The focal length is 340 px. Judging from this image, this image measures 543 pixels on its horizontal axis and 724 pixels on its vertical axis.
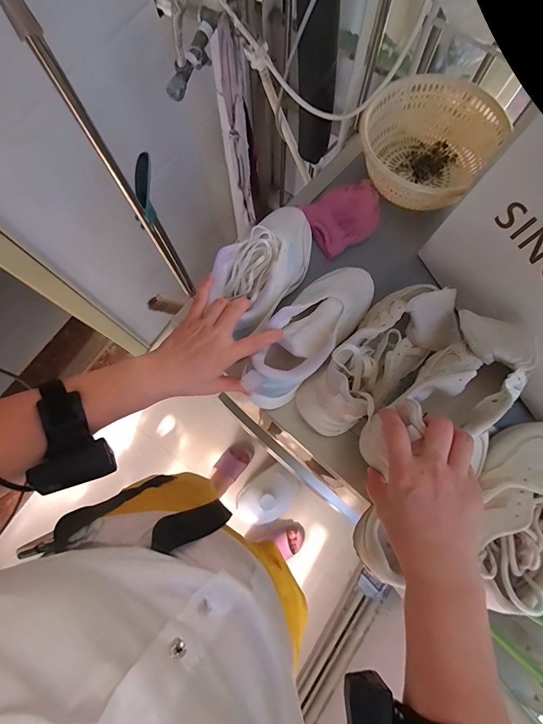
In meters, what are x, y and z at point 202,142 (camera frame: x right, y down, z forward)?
(-0.183, -0.581, 0.910)

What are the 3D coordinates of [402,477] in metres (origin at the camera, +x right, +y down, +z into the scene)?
(0.117, 0.102, 0.306)

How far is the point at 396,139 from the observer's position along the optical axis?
60.2 cm

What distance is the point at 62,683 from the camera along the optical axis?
0.165 metres

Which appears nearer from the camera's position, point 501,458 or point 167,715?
point 167,715

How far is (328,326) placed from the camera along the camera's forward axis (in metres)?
0.458

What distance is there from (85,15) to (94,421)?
0.676 metres

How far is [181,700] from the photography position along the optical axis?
19.4 cm

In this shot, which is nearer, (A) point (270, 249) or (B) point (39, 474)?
(B) point (39, 474)

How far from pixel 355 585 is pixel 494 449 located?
901 millimetres

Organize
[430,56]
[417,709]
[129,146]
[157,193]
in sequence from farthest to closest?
1. [157,193]
2. [129,146]
3. [430,56]
4. [417,709]

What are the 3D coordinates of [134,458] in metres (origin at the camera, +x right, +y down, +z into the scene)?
(-0.500, 0.350, 1.253)

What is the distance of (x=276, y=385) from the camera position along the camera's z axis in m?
0.429

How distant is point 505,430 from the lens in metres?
0.474

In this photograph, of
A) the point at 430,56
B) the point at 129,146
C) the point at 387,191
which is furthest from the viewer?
the point at 129,146

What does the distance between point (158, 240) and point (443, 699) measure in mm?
744

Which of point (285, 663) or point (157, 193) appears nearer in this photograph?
point (285, 663)

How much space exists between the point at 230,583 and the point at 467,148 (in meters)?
0.727

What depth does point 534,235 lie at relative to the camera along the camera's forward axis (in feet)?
1.332

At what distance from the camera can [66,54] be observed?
1.956 ft

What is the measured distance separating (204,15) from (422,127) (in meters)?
0.430

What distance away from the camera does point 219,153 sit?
0.963 metres

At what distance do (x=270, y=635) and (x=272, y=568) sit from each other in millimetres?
232
